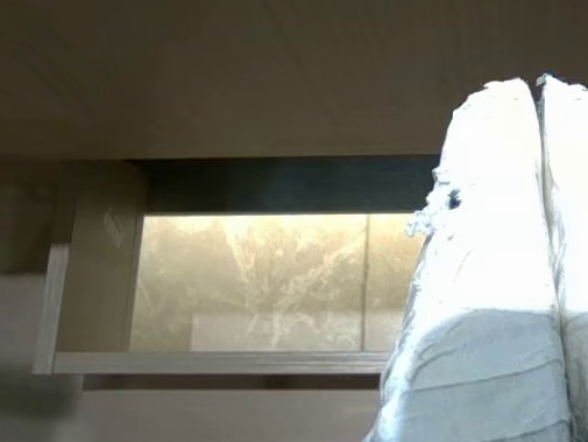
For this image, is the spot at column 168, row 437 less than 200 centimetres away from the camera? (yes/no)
yes
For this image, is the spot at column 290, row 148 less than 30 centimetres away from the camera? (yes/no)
no
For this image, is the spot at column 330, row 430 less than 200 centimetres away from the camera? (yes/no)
yes
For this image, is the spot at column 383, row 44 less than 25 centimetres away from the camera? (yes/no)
no
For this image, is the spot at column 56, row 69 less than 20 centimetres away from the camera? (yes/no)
no
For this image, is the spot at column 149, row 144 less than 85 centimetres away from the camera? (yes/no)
yes
